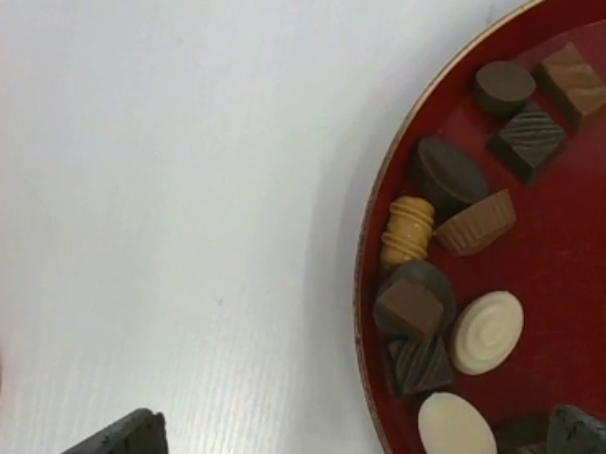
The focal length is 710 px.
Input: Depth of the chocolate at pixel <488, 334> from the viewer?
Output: 30.3 cm
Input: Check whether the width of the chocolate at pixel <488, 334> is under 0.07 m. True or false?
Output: true
